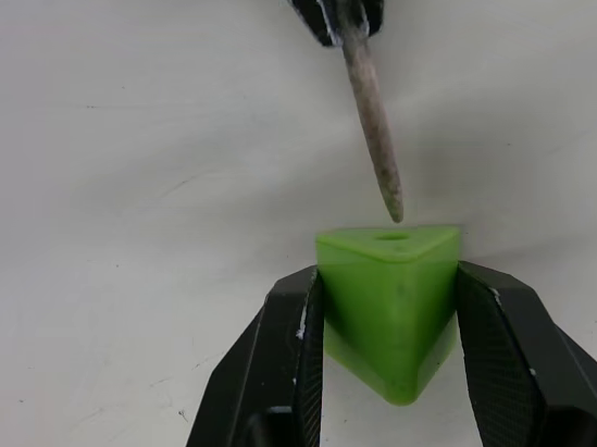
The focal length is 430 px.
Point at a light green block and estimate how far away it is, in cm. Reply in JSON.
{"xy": [389, 326], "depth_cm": 8.1}
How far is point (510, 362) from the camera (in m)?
0.065
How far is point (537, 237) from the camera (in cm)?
9.5
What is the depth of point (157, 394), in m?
0.107
